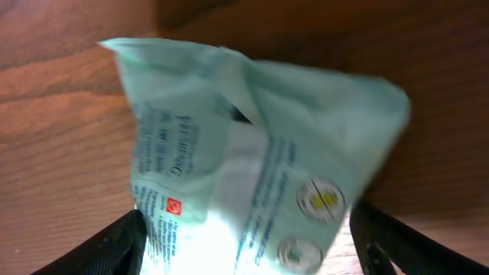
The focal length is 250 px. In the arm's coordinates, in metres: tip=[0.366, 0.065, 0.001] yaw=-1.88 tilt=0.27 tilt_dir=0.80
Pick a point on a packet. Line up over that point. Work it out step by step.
Packet: pixel (247, 188)
Going straight down, the gripper lands at: (241, 227)
Error right in the picture ≈ 0.004 m
Error up in the picture ≈ 0.022 m
Picture right, in the arm's axes = (cos(yaw), sin(yaw)) = (cos(-1.88), sin(-1.88)) = (-0.304, -0.953)
Picture up, in the arm's axes = (-sin(yaw), cos(yaw)) = (0.953, -0.304)
Move = error right × picture right + error up × picture up = 0.004 × (-0.304, -0.953) + 0.022 × (0.953, -0.304) = (0.020, -0.010) m
Target = tip + move = (0.366, 0.065) + (0.020, -0.010) = (0.386, 0.055) m
Length of the move = √(0.020² + (-0.010)²) = 0.022 m
Lined up before moving (within 0.02 m)? 0.022 ≥ 0.02, so no
